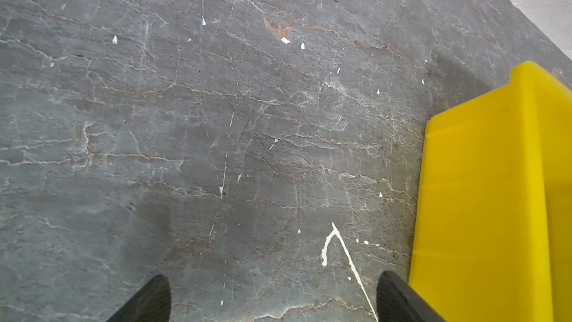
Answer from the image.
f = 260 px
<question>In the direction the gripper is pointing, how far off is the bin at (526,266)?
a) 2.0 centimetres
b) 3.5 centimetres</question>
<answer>a) 2.0 centimetres</answer>
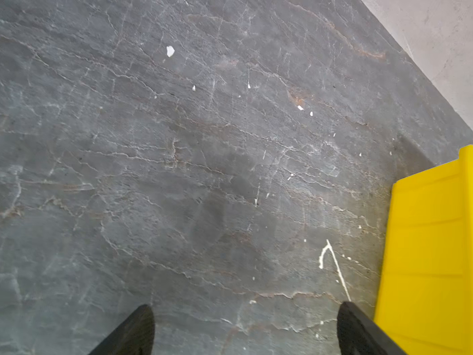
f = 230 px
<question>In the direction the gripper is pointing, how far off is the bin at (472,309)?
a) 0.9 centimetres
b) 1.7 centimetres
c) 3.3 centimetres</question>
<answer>c) 3.3 centimetres</answer>
